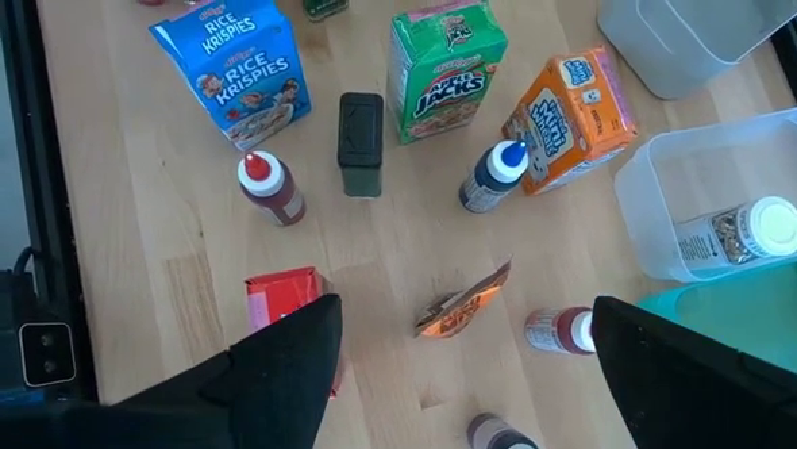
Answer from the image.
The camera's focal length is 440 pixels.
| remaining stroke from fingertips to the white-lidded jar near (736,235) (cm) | 22 |
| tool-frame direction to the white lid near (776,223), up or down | down |
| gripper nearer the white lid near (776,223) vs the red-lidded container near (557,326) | red-lidded container |
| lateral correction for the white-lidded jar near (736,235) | right |
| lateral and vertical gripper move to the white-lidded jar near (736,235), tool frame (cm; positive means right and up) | [22, -6] |
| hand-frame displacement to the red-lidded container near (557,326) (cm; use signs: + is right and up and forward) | [8, -12, 19] |
